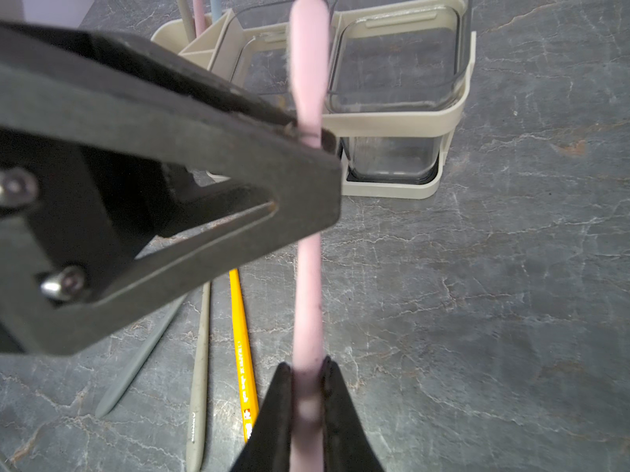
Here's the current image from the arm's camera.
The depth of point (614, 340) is 17.3 cm.
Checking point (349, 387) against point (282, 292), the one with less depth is point (349, 387).
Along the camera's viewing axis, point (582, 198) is 19.9 cm out.
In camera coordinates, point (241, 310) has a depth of 23.3 cm.
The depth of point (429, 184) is 21.0 cm.
